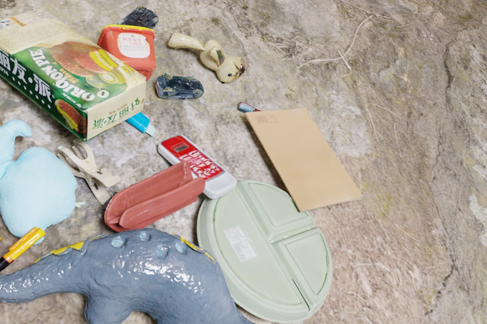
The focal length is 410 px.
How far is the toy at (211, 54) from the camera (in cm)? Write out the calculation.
Opposite edges: (174, 32), (239, 76)
Actual size parallel to the image plane: about 15.1 cm
Apparent size = sqrt((239 - 174)^2 + (76 - 32)^2) = 78 px
Depth = focal length * actual size / apparent size = 410 * 15.1 / 78 = 79.4 cm
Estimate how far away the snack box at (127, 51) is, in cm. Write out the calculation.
Opposite edges: (102, 29), (155, 67)
Actual size parallel to the image plane: about 11.0 cm
Apparent size = sqrt((155 - 102)^2 + (67 - 29)^2) = 65 px
Depth = focal length * actual size / apparent size = 410 * 11.0 / 65 = 69.4 cm
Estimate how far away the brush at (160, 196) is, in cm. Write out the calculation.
Opposite edges: (106, 224), (201, 178)
Actual size parallel to the image plane: about 14.3 cm
Apparent size = sqrt((201 - 106)^2 + (224 - 178)^2) = 106 px
Depth = focal length * actual size / apparent size = 410 * 14.3 / 106 = 55.3 cm
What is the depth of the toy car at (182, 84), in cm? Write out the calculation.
Opposite edges: (155, 85), (204, 90)
Actual size parallel to the image plane: about 8.6 cm
Apparent size = sqrt((204 - 155)^2 + (90 - 85)^2) = 49 px
Depth = focal length * actual size / apparent size = 410 * 8.6 / 49 = 72.0 cm
